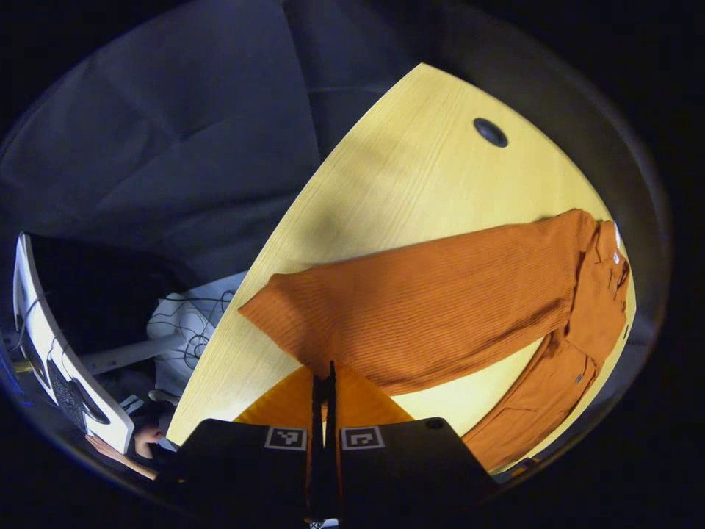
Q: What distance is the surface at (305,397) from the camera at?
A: approximately 3.8 inches
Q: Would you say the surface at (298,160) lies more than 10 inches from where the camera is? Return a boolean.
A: true
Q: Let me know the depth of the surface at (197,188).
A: approximately 17.4 inches
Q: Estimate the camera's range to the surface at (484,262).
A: approximately 7.5 inches
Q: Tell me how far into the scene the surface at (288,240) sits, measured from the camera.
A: approximately 6.9 inches
